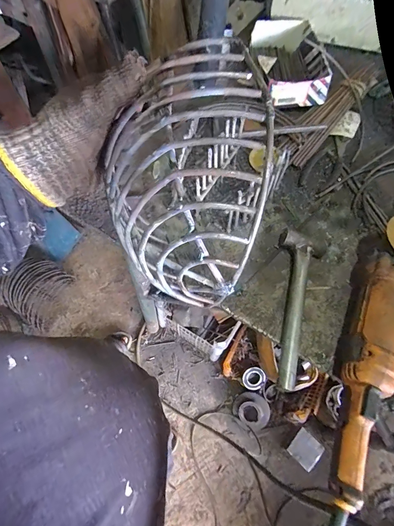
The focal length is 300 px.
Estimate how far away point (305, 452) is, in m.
1.058
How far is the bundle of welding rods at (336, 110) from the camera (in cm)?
63.4
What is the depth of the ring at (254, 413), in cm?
116.3
